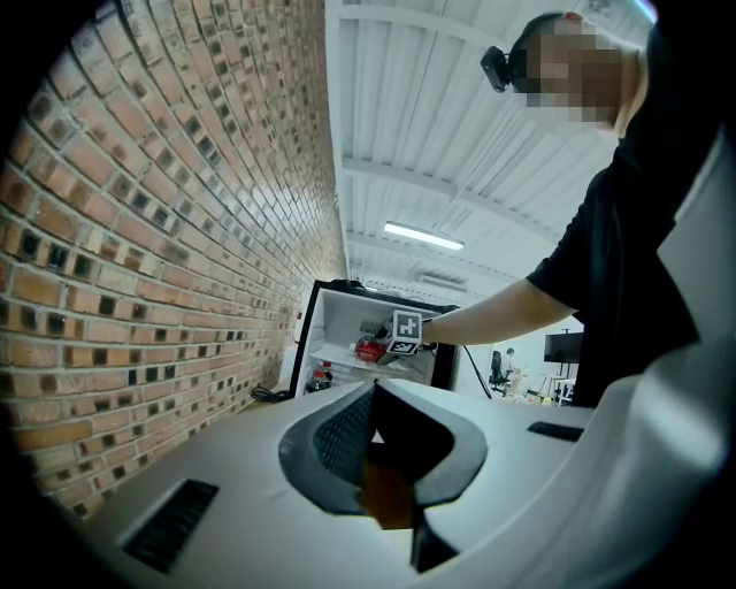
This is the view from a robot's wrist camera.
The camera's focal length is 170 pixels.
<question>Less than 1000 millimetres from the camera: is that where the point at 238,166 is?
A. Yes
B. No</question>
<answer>A</answer>
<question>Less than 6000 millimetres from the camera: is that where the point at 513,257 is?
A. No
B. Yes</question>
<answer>B</answer>
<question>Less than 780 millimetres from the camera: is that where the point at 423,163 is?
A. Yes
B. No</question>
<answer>B</answer>
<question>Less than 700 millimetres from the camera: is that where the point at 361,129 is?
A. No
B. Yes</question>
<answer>A</answer>
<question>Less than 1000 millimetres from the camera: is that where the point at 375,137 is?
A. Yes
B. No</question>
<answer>B</answer>
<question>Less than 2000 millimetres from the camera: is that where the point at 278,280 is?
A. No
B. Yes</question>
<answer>B</answer>
